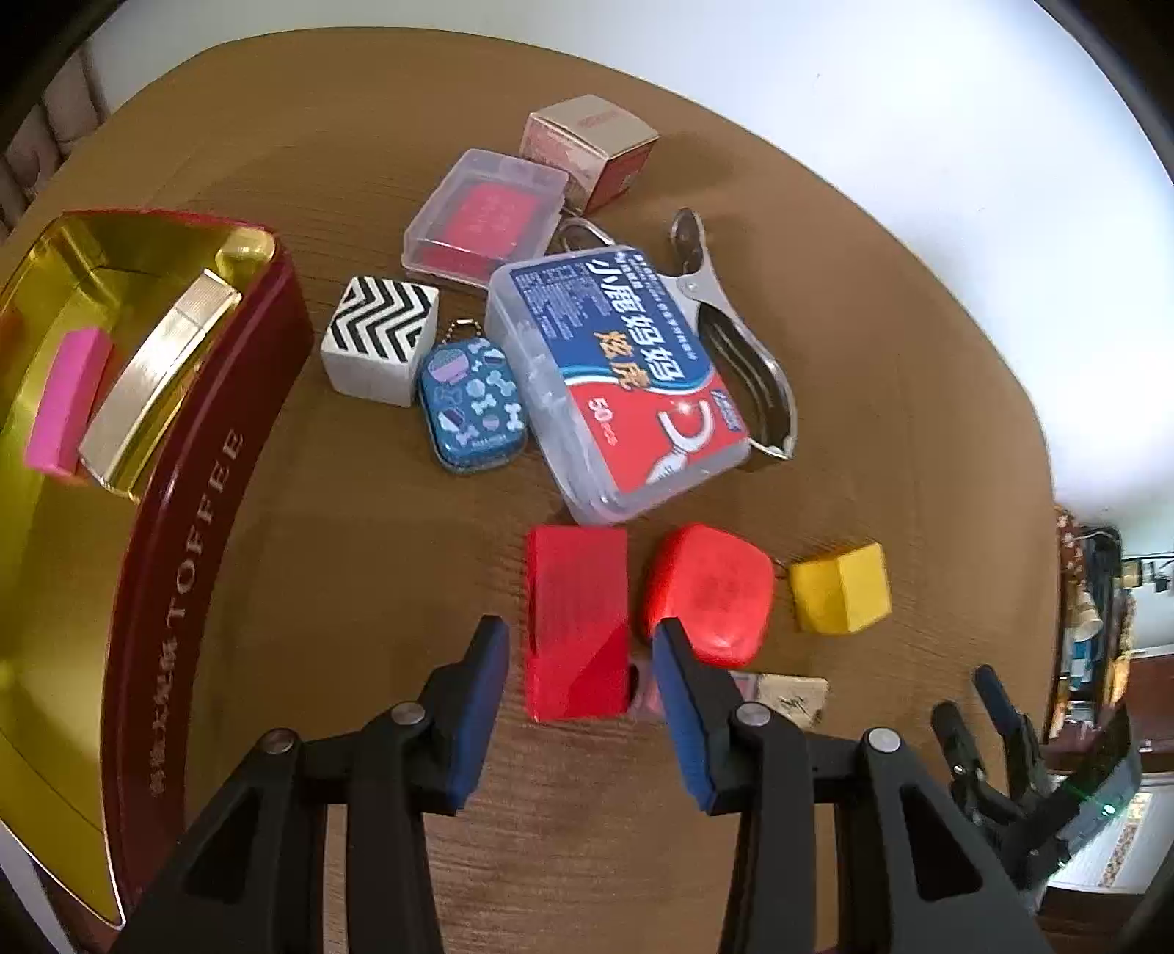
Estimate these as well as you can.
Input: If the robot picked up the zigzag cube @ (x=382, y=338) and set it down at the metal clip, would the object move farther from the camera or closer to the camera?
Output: farther
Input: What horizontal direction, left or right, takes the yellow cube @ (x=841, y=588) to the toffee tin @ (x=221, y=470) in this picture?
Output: left
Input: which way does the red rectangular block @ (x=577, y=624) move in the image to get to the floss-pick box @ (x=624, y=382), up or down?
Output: up
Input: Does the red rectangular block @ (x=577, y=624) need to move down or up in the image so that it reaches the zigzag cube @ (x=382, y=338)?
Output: up
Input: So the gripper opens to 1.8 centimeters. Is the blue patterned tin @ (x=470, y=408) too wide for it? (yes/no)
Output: yes
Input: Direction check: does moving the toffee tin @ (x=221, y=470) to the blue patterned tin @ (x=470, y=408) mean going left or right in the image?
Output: right
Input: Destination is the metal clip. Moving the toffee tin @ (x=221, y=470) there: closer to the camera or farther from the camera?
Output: farther
